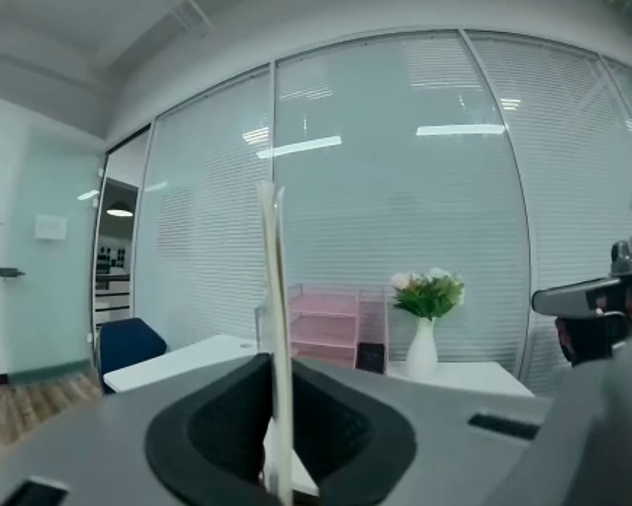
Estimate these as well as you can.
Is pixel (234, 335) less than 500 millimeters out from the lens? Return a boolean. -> False
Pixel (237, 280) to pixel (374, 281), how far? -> 631 millimeters
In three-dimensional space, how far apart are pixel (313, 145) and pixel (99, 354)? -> 1429 millimeters
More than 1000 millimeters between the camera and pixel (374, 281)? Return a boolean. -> False
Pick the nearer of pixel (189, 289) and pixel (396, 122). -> Pixel (396, 122)
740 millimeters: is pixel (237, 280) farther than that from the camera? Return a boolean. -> True
